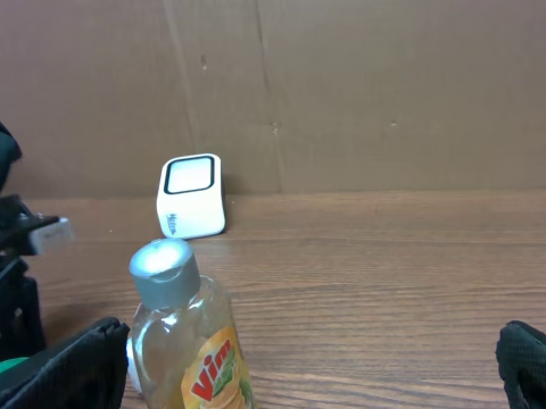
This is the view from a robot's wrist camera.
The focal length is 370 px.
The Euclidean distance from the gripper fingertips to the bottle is 133 millimeters.
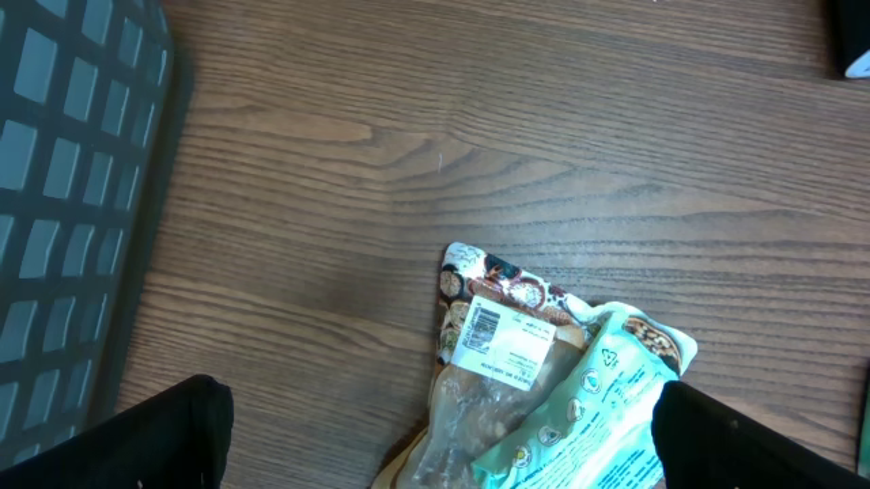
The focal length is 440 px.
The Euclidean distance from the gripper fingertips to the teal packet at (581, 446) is 160 millimeters.
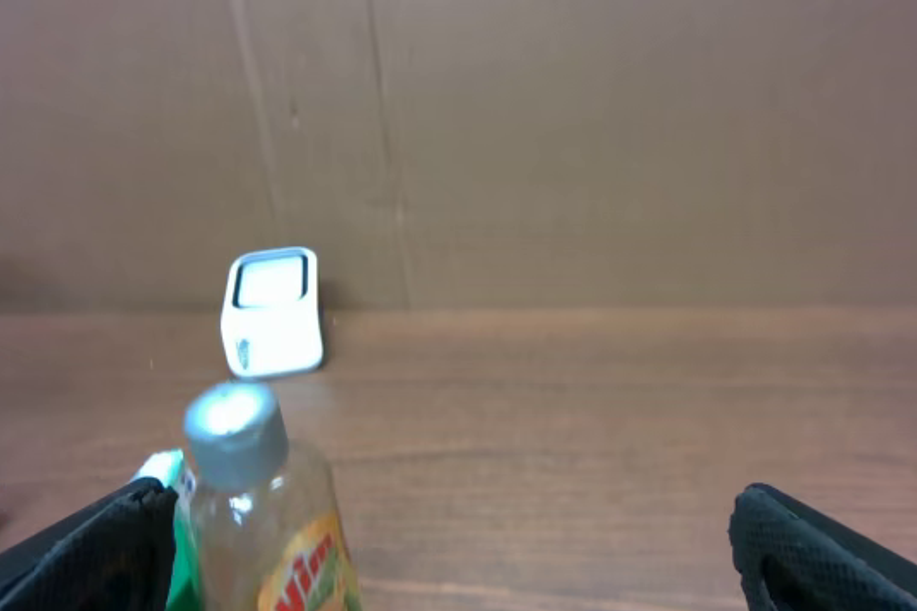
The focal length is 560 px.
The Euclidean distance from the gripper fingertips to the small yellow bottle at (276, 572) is 136 millimeters.
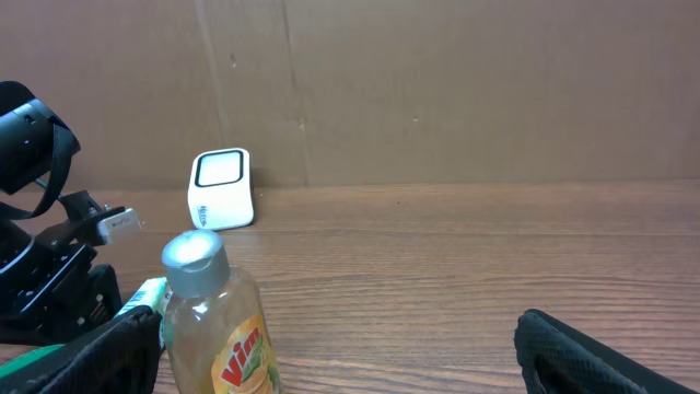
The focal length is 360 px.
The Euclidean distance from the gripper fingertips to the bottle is 126 millimeters.
